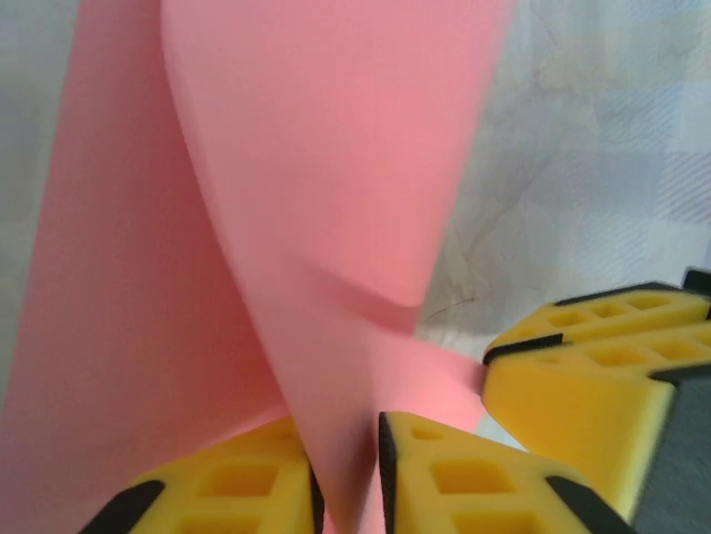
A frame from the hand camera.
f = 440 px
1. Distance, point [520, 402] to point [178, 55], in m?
About 0.105 m, straight-line.
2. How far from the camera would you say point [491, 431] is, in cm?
Somewhere near 18.4 cm.
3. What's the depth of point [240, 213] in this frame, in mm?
Close to 88 mm.
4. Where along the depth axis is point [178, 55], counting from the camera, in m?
Close to 0.074 m.
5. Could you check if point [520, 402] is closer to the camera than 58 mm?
nope
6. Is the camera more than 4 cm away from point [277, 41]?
yep
